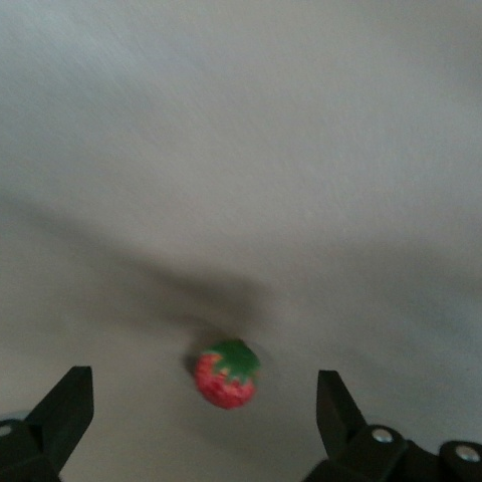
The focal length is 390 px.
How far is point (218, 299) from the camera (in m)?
0.197
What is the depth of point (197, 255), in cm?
19.2
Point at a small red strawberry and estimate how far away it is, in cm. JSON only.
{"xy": [228, 367], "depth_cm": 18.5}
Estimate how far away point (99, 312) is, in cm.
19.6
